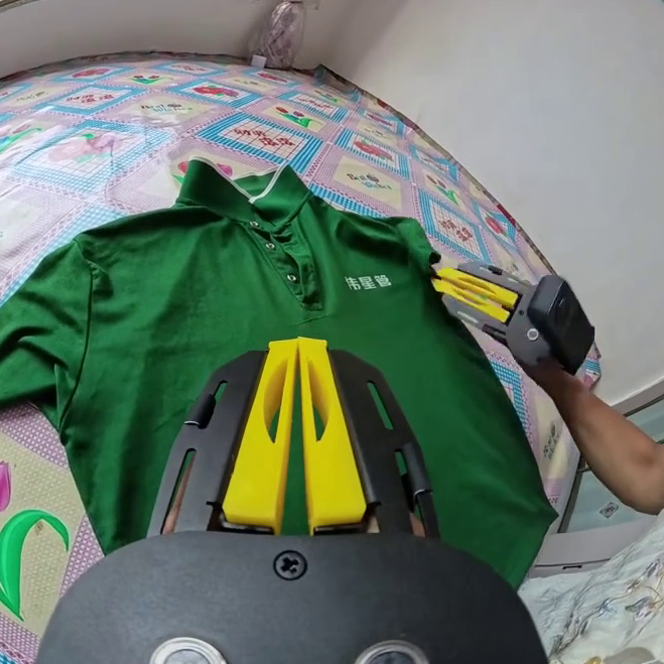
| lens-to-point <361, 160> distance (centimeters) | 63.3 |
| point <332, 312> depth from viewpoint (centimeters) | 31.8 |
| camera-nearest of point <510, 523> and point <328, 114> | point <510, 523> |
